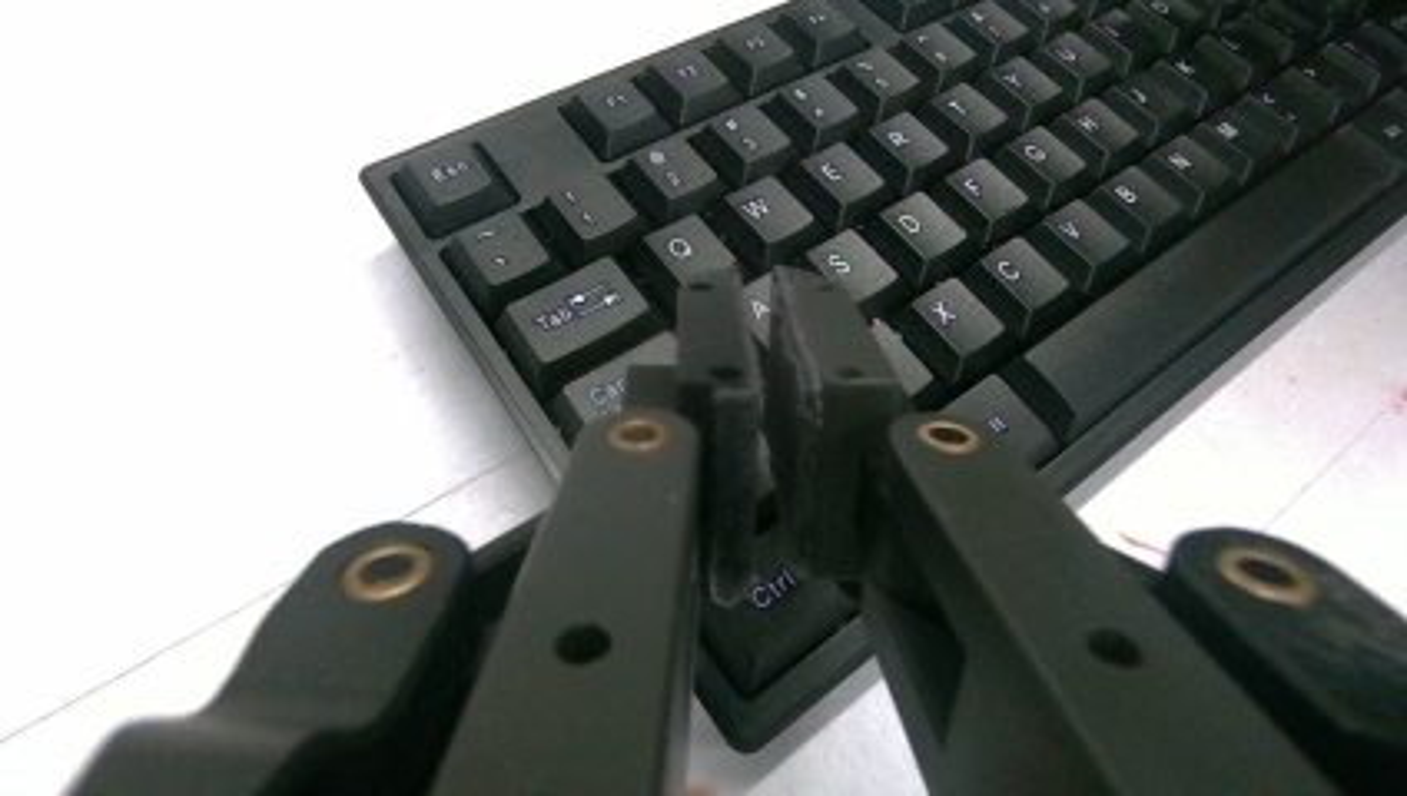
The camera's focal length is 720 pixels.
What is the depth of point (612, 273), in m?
0.129
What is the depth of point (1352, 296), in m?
0.168
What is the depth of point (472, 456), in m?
0.133
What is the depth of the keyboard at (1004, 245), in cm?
15.1
